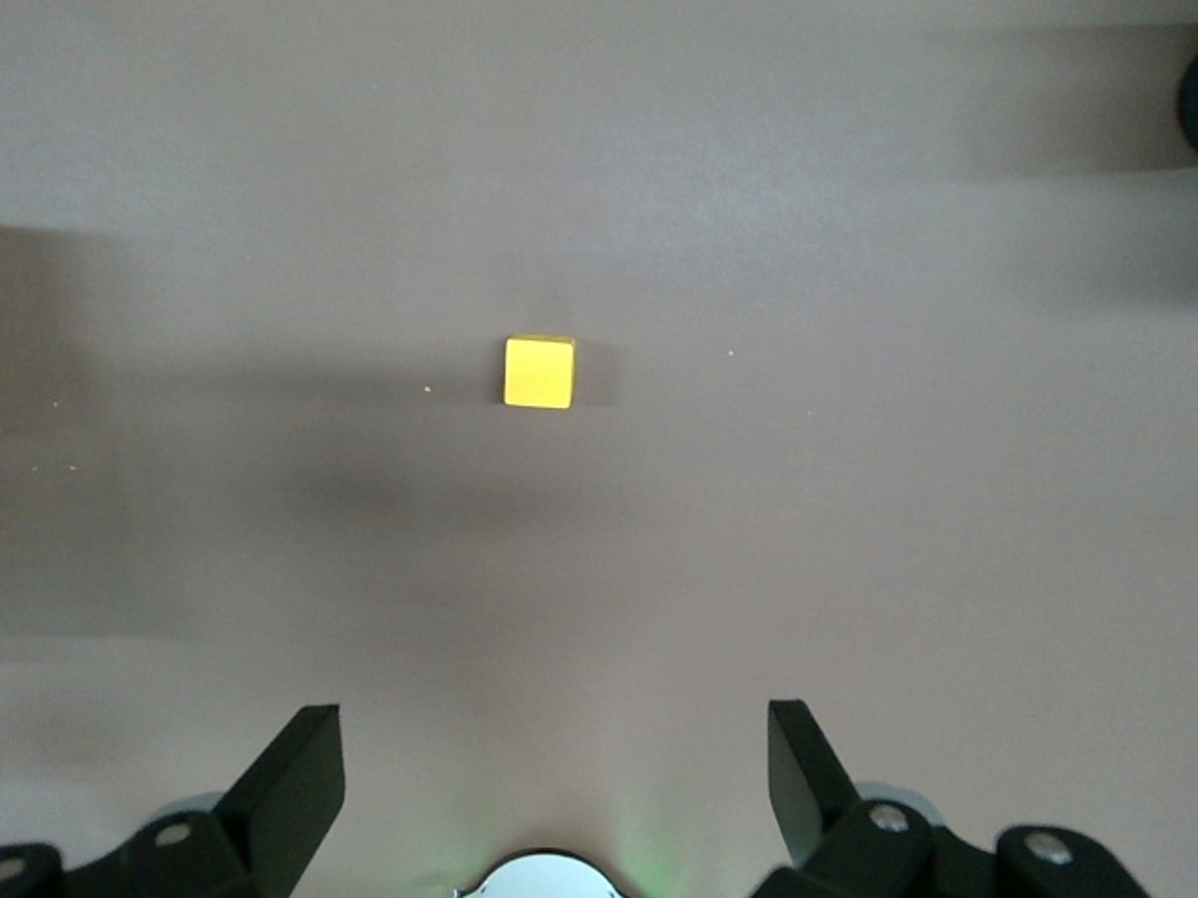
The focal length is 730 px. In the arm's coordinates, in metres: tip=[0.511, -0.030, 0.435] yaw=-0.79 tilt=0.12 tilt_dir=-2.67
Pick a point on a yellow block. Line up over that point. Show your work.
Yellow block: pixel (538, 378)
Spot straight below the gripper: (604, 402)
Gap right in the image ≈ -0.048 m
Gap up in the image ≈ 0.025 m
Image right, in the arm's axes = (cos(yaw), sin(yaw)) = (cos(-0.79), sin(-0.79)) = (0.704, -0.710)
Image up, in the arm's axes = (-sin(yaw), cos(yaw)) = (0.710, 0.704)
Move = gap right × image right + gap up × image up = -0.048 × (0.704, -0.710) + 0.025 × (0.710, 0.704) = (-0.016, 0.052) m
Goal = tip + move = (0.511, -0.030) + (-0.016, 0.052) = (0.495, 0.022) m
Distance to move = √((-0.016)² + 0.052²) = 0.054 m
Already lined up (within 0.02 m)? 0.054 ≥ 0.02, so no
